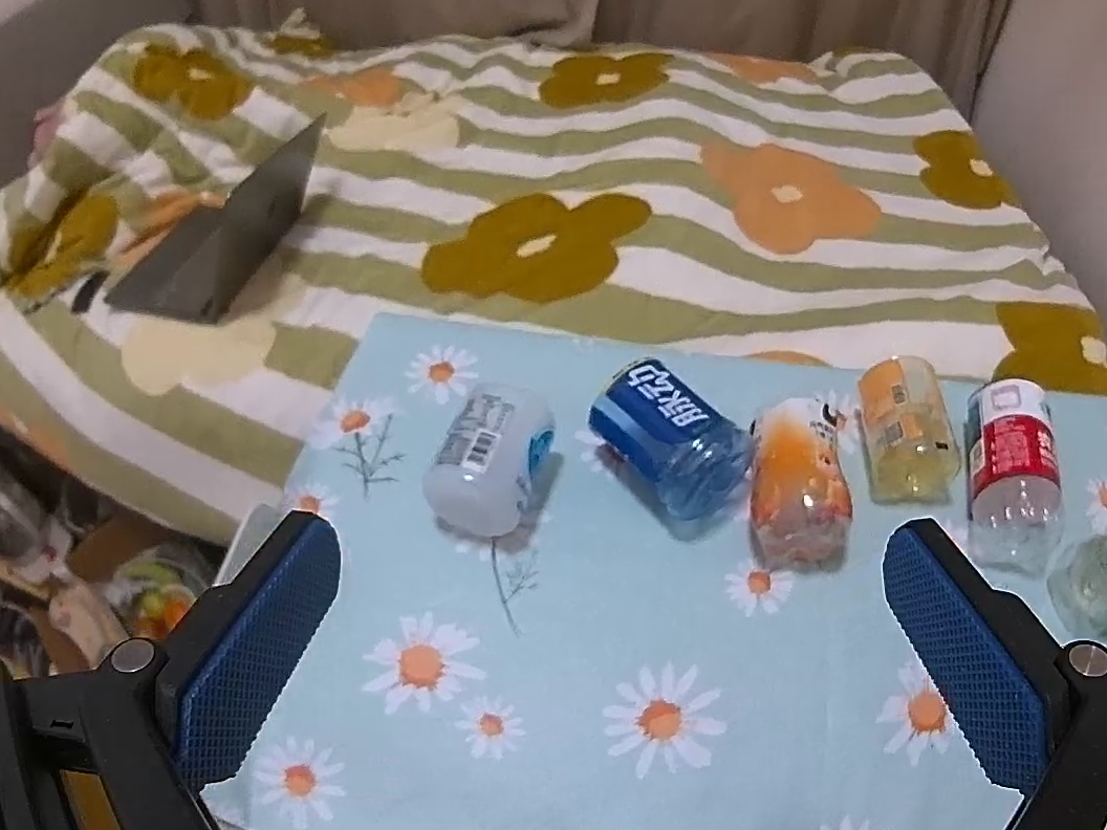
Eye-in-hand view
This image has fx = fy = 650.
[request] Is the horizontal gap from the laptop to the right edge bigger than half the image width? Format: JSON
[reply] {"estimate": "yes"}
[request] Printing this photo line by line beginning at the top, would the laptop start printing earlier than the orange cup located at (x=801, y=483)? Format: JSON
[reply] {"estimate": "yes"}
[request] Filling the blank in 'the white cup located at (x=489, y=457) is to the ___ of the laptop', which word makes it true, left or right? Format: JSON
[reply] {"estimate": "right"}
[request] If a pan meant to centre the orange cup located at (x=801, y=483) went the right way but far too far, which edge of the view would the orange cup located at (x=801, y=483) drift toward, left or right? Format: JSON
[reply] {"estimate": "left"}
